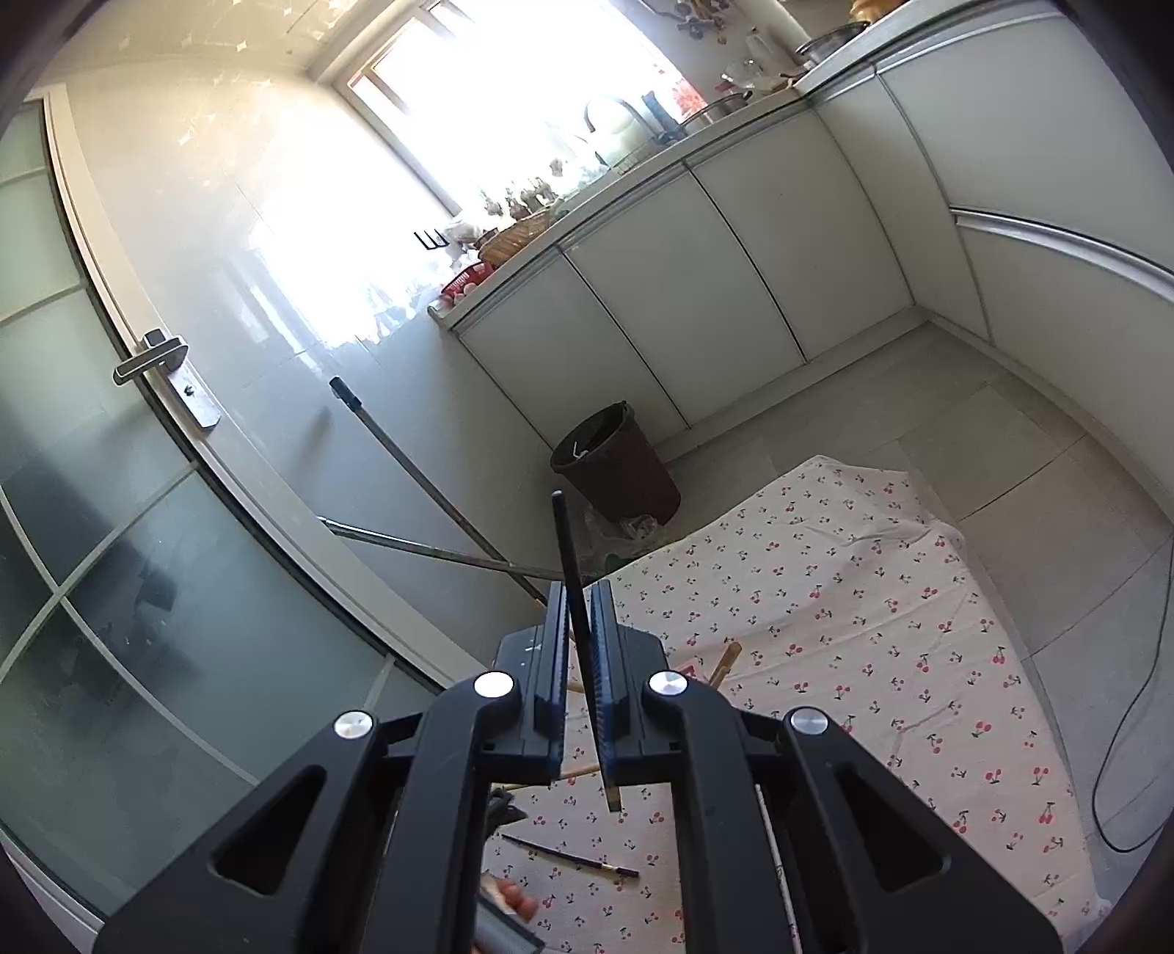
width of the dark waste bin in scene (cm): 21.4
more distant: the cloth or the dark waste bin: dark waste bin
